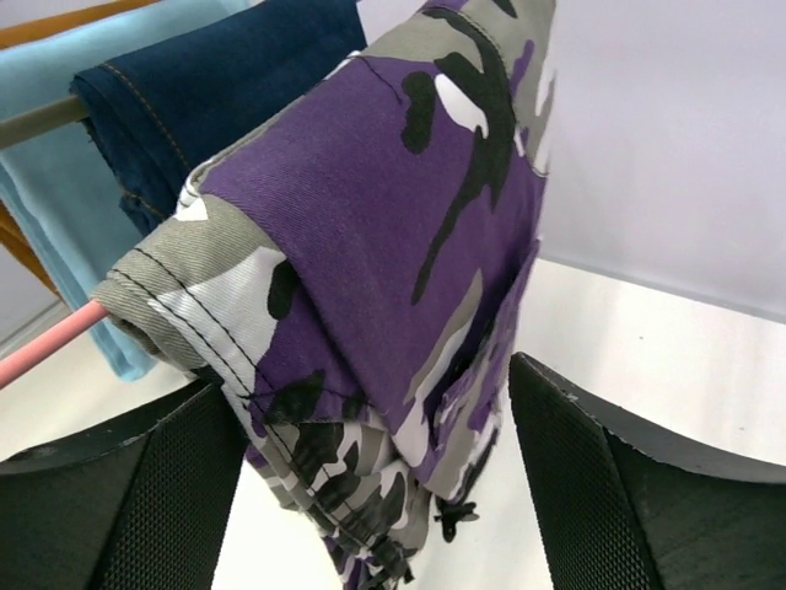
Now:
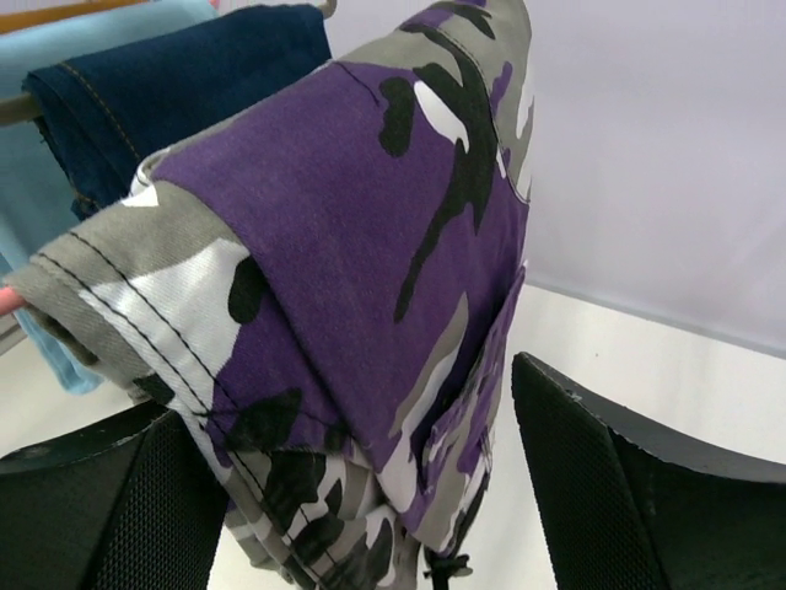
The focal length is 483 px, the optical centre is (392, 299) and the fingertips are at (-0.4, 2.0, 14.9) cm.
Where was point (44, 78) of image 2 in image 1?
[89, 79]
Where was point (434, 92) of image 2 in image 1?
[454, 84]
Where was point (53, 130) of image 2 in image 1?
[99, 130]
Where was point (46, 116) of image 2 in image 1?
[92, 116]
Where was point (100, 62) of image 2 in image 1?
[139, 59]
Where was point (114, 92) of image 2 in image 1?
[154, 89]
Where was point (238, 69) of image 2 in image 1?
[273, 58]
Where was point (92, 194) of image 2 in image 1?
[138, 190]
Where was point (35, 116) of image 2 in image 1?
[82, 117]
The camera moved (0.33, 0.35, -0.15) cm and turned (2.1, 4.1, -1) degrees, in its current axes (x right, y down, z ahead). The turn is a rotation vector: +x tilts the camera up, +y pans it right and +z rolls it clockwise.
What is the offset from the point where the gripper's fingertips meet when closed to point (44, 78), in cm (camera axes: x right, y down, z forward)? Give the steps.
Same point in image 1: (89, 79)
Lens distortion: small
With the camera's turn undone = (89, 79) rotated by (-2.1, -4.1, 1) degrees = (48, 84)
Disparity in y = 84 - 78 = 6 px, too small to triangulate
Estimated depth ≈ 24.6 cm
Right of the camera ≈ -18.0 cm
Down from the camera ≈ -11.4 cm
From the fingertips = (right, down, depth) - fingertips = (-18.0, -11.4, 24.6) - (-0.4, 2.0, 14.9) = (-17.6, -13.4, 9.7) cm
Would closing now pinch that exact spot? no
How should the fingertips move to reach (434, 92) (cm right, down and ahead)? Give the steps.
Same point in image 1: (454, 84)
Lens distortion: too large to triangulate
Estimated depth ≈ 14.0 cm
Right of the camera = (x - centre x) × depth / focal length = (434 - 392) × 14.0 / 483 = 1.2 cm
Down from the camera = (y - centre y) × depth / focal length = (92 - 299) × 14.0 / 483 = -6.0 cm
From the fingertips = (right, down, depth) - fingertips = (1.2, -6.0, 14.0) - (-0.4, 2.0, 14.9) = (1.6, -8.0, -0.9) cm
Would closing now pinch that exact spot? no
